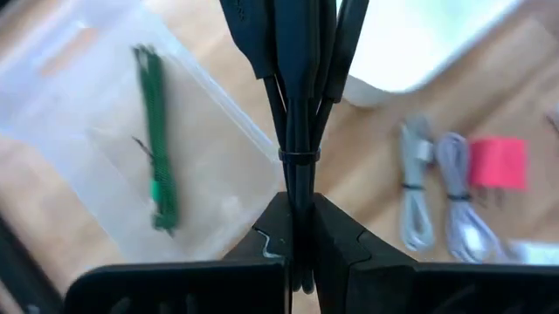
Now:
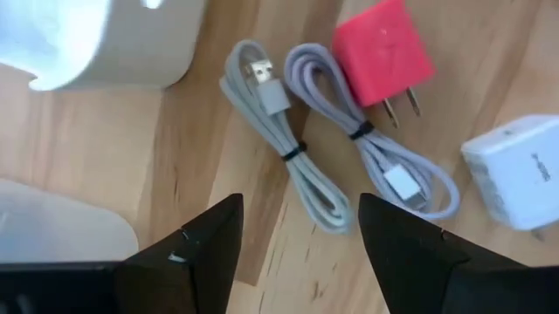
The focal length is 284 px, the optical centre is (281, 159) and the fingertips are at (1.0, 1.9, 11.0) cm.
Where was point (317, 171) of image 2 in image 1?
[425, 207]
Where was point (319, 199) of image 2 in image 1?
[415, 222]
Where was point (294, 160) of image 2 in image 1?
[414, 192]
